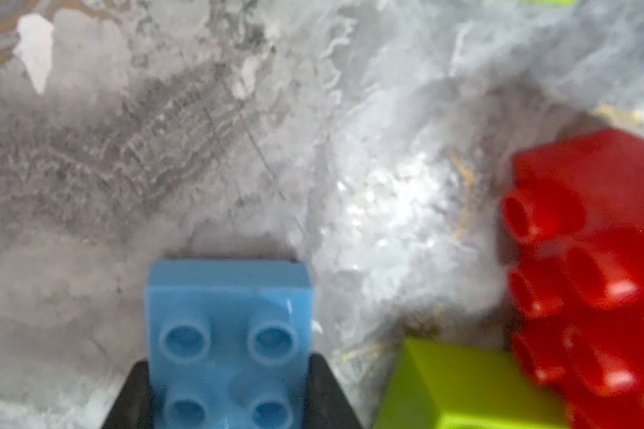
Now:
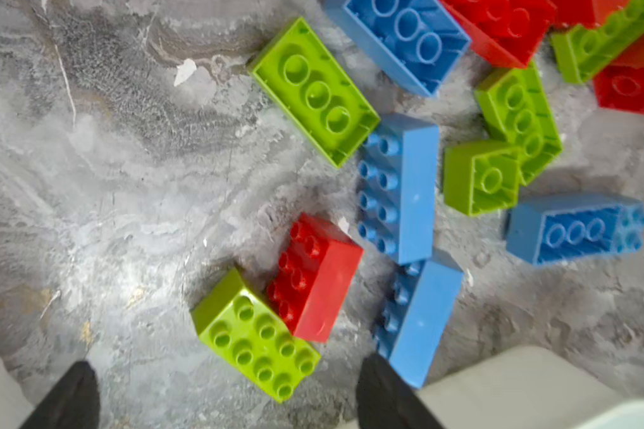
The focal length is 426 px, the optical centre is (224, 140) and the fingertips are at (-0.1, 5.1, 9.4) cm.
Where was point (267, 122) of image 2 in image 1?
[293, 17]
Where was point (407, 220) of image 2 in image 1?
out of view
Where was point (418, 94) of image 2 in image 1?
out of view
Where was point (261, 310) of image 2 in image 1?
out of view
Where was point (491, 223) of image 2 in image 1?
out of view
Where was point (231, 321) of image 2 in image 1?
out of view
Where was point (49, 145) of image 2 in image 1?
out of view
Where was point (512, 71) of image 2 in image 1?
out of view
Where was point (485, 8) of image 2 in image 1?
out of view
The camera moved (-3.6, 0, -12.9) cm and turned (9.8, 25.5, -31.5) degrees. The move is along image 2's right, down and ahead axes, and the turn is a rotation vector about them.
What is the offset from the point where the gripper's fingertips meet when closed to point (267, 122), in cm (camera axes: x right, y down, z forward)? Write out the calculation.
In image 1: (293, 17)
Lens distortion: small
Corrected for the turn = (293, 17) rotated by (-9.8, -25.5, 31.5) degrees = (144, 92)
Parallax in x = 144 − 267 = -123 px
Pixels from centre = 144 − 224 = -80 px
Depth = (focal length × move right − pixels from centre × move ahead) / parallax = (426 × (-3.6) − (-80) × (-12.9)) / (-123) = (-1533.6 − 1032) / (-123) = -2565.6 / (-123) = 20.9 cm
Right of the camera = (x − centre x) × depth / focal length = (267 − 224) × 20.9 / 426 = 2.1 cm
Down from the camera = (y − centre y) × depth / focal length = (122 − 140) × 20.9 / 426 = -0.9 cm
Offset = (right, down, depth) − fingertips = (2.1, -0.9, 20.9) − (-0.1, 5.1, 9.4) = (2.2, -6.0, 11.5) cm
Between the fingers? no
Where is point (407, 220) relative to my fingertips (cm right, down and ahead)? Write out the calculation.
In image 1: out of view, so can't triangulate
Depth ≈ 20.4 cm
Right of the camera ≈ 8.8 cm
Down from the camera ≈ 3.6 cm
Offset = (right, down, depth) − fingertips = (8.8, 3.6, 20.4) − (-0.1, 5.1, 9.4) = (8.9, -1.5, 11.0) cm
Between the fingers? no
